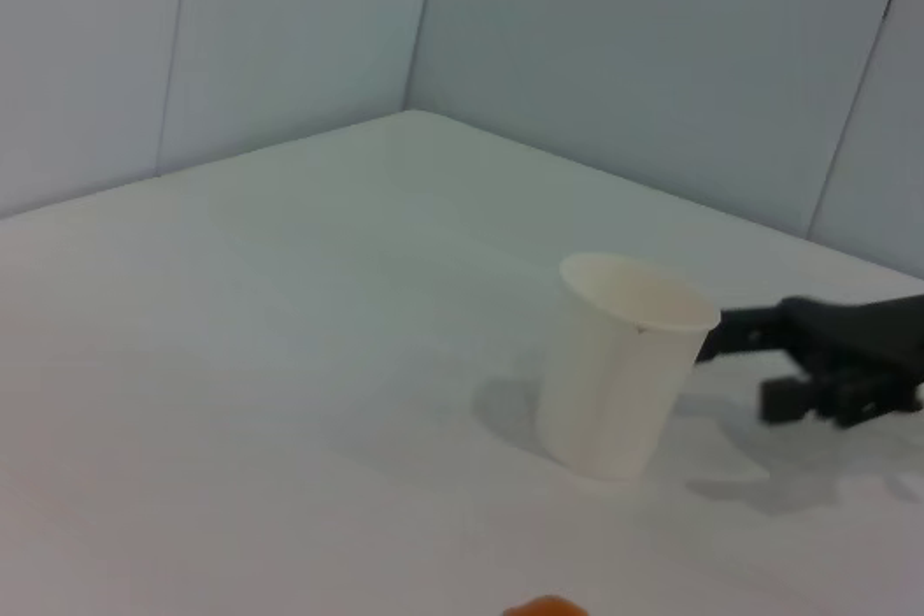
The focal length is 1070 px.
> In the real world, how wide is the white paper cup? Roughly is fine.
Side to side, the width of the white paper cup is about 6 centimetres.
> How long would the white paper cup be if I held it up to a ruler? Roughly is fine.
The longest measurement of the white paper cup is around 10 centimetres.
